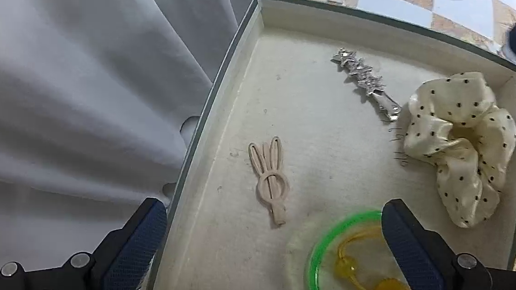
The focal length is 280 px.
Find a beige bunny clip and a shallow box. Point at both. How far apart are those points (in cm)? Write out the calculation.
Beige bunny clip: pixel (271, 181), depth ≈ 17.7 cm
Shallow box: pixel (266, 11), depth ≈ 19.7 cm
Offset across the image ≈ 11.8 cm
Depth offset = 19.7 - 17.7 = 2.0 cm
Straight-line distance = sqrt(offset across the image^2 + depth offset^2) = sqrt(11.8^2 + 2.0^2) = 12.0 cm
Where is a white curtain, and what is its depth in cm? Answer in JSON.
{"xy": [64, 15], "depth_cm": 28.7}
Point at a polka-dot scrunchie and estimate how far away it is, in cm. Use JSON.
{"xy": [459, 144], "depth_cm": 14.4}
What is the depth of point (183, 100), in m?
0.68
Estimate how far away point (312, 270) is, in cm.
14.9
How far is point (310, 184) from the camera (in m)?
0.17
